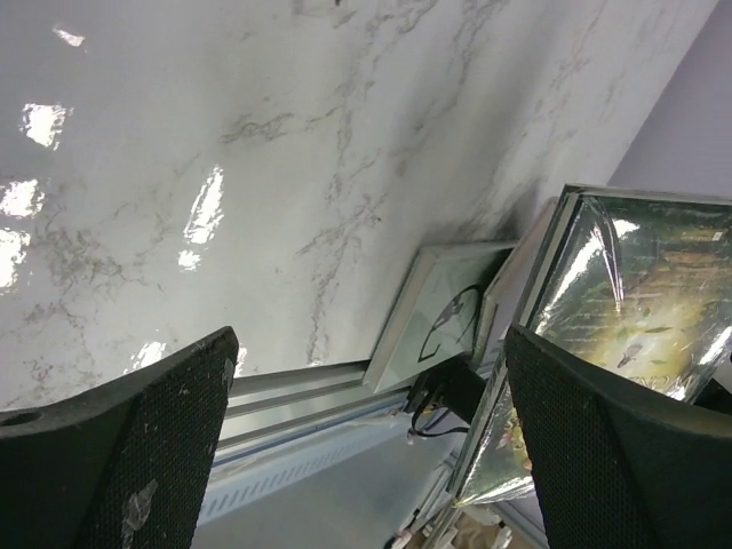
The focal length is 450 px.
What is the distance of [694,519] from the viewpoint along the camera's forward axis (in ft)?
0.207

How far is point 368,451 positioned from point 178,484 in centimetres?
47.4

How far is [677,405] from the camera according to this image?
0.264ft

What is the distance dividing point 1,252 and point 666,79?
0.884 metres

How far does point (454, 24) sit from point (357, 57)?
8.3 cm

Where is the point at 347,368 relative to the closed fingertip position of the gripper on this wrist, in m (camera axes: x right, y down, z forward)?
(-0.021, 0.065, 0.254)

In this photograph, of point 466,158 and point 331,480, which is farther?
point 331,480

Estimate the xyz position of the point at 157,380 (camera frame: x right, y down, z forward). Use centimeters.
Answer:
(-4.8, 2.3, 9.9)

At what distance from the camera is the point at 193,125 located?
0.609 feet

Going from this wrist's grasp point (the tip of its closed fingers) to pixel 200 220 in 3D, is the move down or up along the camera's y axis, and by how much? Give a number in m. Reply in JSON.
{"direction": "up", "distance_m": 0.045}

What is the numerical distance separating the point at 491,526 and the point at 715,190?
1.167m

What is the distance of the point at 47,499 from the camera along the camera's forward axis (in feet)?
0.213

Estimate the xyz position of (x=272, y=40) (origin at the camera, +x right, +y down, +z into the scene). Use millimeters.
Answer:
(-43, -102, 192)

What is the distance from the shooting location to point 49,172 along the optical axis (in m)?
0.156

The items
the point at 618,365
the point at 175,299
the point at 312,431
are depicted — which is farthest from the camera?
the point at 312,431

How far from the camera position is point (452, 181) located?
14.58 inches

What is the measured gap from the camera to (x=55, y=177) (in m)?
0.158

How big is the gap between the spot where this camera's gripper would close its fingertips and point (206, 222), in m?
0.111

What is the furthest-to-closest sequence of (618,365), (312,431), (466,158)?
(312,431)
(466,158)
(618,365)

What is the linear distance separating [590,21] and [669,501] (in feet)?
1.516

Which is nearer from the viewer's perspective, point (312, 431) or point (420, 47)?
point (420, 47)

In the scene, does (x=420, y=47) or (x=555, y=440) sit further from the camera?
(x=420, y=47)

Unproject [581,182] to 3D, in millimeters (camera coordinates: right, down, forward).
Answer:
(307, -138, 654)

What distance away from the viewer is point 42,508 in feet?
0.212

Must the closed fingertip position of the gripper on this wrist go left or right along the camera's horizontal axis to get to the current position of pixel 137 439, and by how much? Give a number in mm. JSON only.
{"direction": "left", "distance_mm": 46}

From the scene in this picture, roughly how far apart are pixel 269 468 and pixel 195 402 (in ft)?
0.983

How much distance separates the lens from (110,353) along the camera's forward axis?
212 mm
